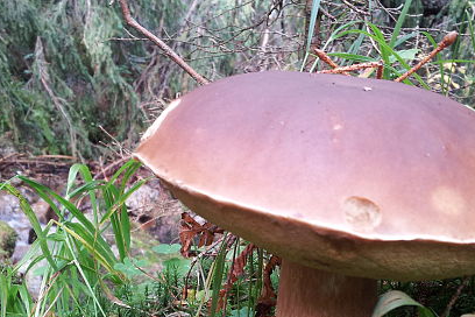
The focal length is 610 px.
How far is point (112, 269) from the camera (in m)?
0.441
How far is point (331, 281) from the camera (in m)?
0.286
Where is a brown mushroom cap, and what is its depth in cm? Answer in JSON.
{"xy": [349, 174], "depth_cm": 23.4}
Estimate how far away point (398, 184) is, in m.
0.234
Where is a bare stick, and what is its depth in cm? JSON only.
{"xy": [430, 55], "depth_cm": 32.4}
